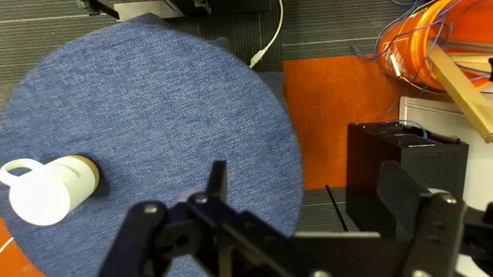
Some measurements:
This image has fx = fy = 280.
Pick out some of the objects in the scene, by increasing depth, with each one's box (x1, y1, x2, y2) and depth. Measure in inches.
white mug: [0, 156, 99, 226], 16.9 in
wooden plank: [428, 45, 493, 143], 31.6 in
wooden plank: [448, 52, 493, 75], 34.7 in
wooden plank: [447, 40, 493, 52], 34.8 in
orange bucket: [377, 0, 493, 89], 36.3 in
black computer case: [346, 123, 468, 239], 37.8 in
white panel: [399, 97, 493, 277], 43.3 in
white cable: [250, 0, 283, 68], 51.3 in
wooden plank: [284, 56, 416, 189], 54.4 in

